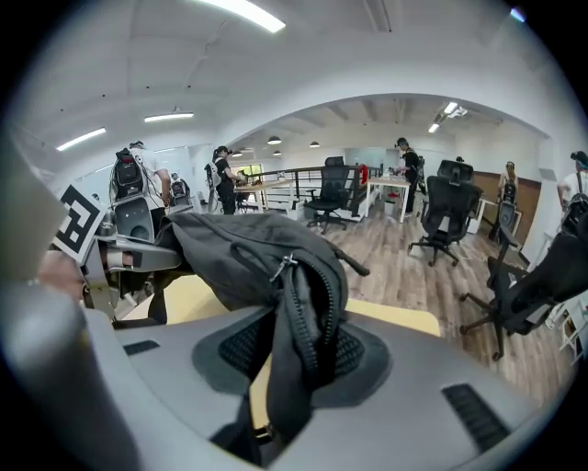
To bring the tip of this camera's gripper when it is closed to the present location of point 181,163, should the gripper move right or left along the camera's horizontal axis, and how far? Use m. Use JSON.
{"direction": "left", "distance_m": 3.533}

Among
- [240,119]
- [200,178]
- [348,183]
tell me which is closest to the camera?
[348,183]

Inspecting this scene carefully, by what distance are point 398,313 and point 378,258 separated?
4.908 ft

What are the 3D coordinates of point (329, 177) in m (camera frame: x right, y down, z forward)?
(0.554, -1.002, 2.161)

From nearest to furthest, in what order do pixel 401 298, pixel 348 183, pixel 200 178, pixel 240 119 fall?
pixel 401 298 < pixel 348 183 < pixel 240 119 < pixel 200 178

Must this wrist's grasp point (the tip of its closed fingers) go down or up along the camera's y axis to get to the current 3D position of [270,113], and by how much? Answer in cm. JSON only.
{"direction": "up", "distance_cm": 275.2}

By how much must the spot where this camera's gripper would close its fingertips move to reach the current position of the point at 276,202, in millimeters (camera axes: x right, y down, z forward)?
(-529, -971, 3500)

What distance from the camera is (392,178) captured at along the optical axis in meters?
2.442

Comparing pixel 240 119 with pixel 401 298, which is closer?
pixel 401 298

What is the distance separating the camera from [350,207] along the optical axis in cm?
241.2

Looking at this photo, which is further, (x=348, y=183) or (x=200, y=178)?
(x=200, y=178)

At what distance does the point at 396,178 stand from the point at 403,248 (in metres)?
1.806

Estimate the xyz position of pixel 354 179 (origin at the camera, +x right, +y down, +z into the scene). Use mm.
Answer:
(986, -974, 2148)

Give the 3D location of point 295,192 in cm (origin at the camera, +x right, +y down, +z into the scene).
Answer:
(-1.8, -107.0, 323.0)

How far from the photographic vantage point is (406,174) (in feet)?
7.222

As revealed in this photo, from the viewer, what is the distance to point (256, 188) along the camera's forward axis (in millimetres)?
2263

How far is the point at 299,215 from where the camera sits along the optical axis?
272.3 centimetres

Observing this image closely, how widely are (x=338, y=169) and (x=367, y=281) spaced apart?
1.720 metres

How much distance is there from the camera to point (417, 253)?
4.658 ft

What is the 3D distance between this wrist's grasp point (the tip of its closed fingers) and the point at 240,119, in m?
4.526

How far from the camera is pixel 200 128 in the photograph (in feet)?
10.403

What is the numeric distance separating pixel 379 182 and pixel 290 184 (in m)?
1.738

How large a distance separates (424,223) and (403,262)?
505 mm

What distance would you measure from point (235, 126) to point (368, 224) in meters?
4.255

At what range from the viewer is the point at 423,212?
131.8 cm

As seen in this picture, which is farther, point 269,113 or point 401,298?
point 269,113

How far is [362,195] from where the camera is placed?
8.908ft
